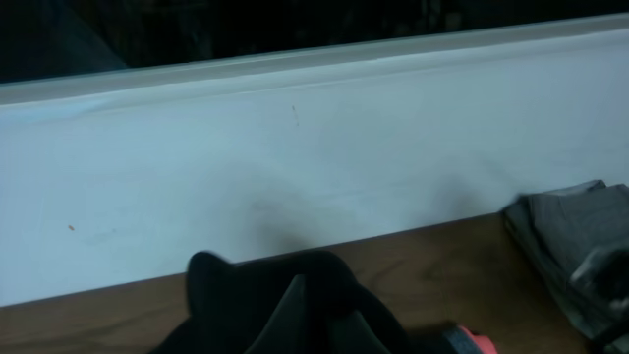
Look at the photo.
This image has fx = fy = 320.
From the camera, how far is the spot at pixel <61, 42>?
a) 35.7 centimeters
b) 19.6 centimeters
a
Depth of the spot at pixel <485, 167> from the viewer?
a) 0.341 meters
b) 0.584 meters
b
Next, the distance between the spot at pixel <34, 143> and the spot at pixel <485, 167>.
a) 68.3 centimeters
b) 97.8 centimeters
a
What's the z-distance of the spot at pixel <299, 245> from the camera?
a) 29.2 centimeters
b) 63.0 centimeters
b
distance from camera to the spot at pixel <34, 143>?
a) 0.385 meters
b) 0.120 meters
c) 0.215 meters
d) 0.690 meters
a
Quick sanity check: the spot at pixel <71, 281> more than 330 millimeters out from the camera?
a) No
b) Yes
b
